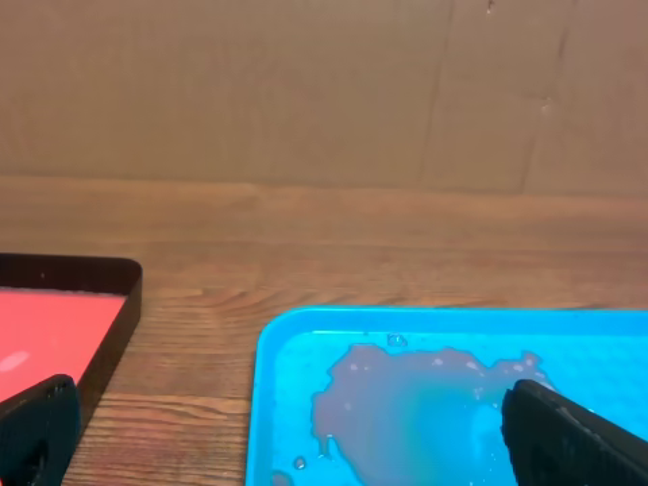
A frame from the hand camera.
farther object (the spot at pixel [639, 419] | the spot at pixel [288, 301]): spot at pixel [288, 301]
the spot at pixel [269, 57] z-depth (m): 0.548
the spot at pixel [26, 33] vs the spot at pixel [610, 313] closest: spot at pixel [610, 313]
